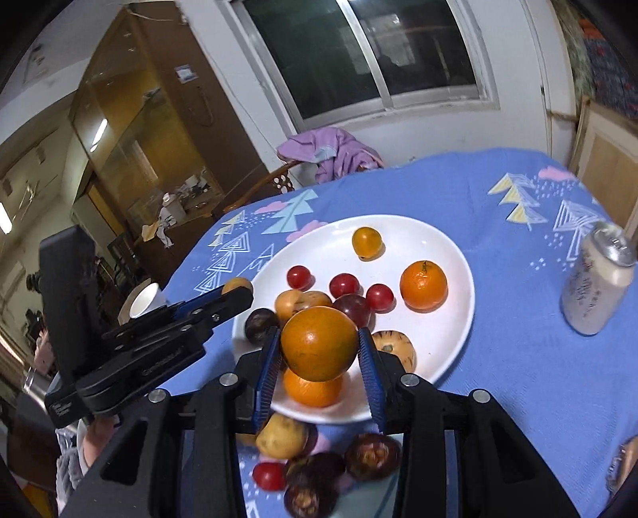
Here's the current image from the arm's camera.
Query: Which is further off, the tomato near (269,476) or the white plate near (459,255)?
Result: the white plate
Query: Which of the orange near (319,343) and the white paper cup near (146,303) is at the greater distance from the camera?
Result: the white paper cup
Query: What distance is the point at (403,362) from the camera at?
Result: 167 millimetres
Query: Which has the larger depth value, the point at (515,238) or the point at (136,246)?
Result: the point at (136,246)
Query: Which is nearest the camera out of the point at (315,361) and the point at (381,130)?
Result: the point at (315,361)
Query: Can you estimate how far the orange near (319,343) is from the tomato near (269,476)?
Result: 143 millimetres
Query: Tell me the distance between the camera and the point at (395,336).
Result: 184 millimetres
